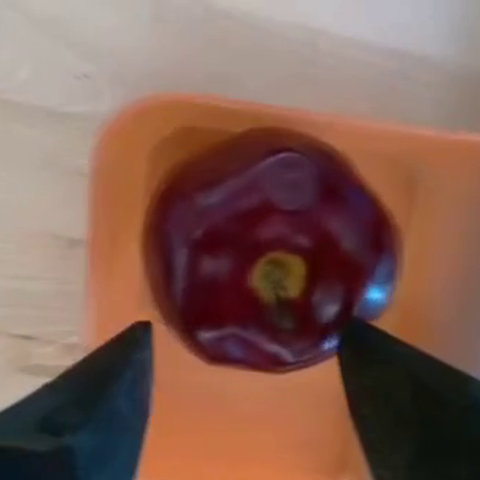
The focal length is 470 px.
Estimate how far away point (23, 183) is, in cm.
18.1
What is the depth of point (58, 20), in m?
0.16
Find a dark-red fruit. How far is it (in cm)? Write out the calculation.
Position in the image: (274, 248)
Endpoints: (170, 323), (362, 182)
Size in the image = sqrt((362 - 170)^2 + (323 - 182)^2) = 238 px
True size: about 5.9 cm
Distance from the camera = focal length * true size / size in the image = 470 * 5.9 / 238 = 11.7 cm
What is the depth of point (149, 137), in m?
0.17
